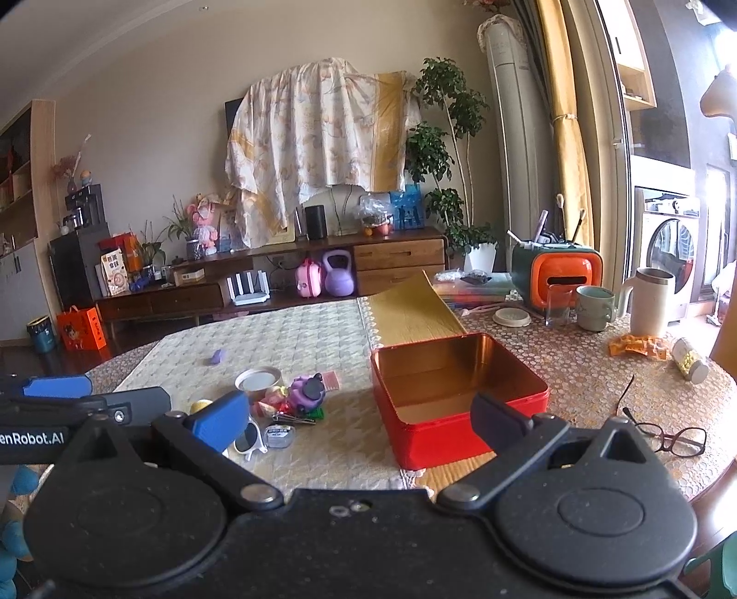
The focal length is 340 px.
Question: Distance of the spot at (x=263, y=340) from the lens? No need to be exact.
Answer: 0.7 metres

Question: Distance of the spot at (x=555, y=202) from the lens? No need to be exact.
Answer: 1.5 metres

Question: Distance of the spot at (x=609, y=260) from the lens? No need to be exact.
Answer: 1.5 metres

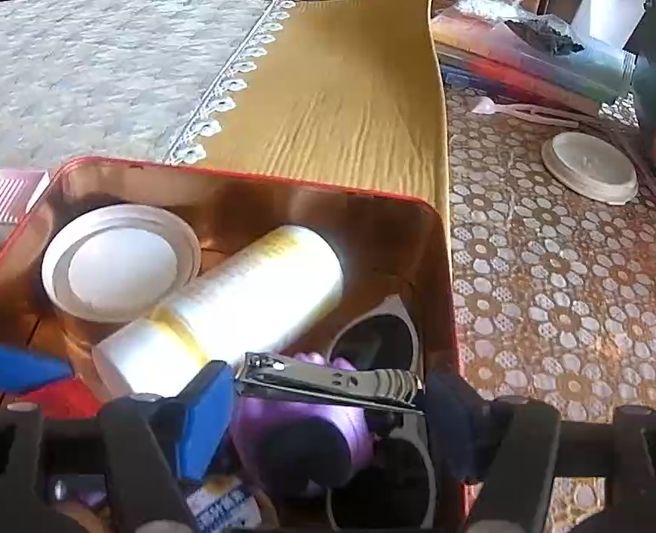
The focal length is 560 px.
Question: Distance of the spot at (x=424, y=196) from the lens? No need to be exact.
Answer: 0.4 metres

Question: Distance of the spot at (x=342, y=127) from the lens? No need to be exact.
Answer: 0.4 metres

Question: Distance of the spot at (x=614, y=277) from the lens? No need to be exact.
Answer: 0.3 metres

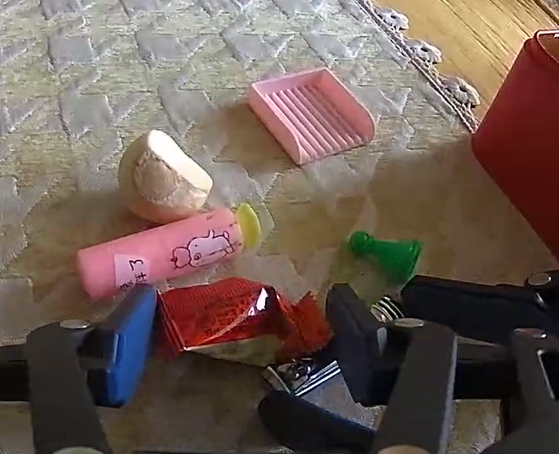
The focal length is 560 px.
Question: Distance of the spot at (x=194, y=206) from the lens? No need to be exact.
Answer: 0.2 metres

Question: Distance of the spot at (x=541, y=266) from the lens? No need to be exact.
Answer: 0.2 metres

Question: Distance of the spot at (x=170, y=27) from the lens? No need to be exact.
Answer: 0.3 metres

